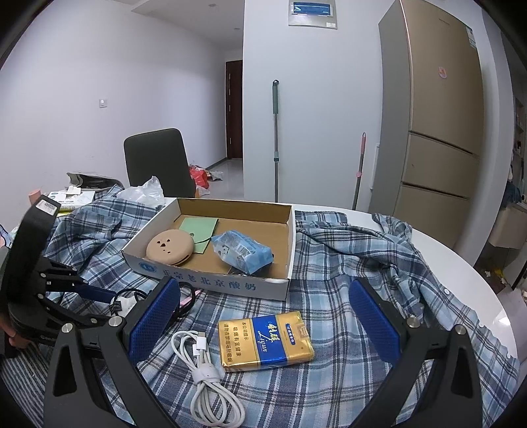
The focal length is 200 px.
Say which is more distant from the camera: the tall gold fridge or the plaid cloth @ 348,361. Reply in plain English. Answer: It would be the tall gold fridge.
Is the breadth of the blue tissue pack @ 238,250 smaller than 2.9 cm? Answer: Nope.
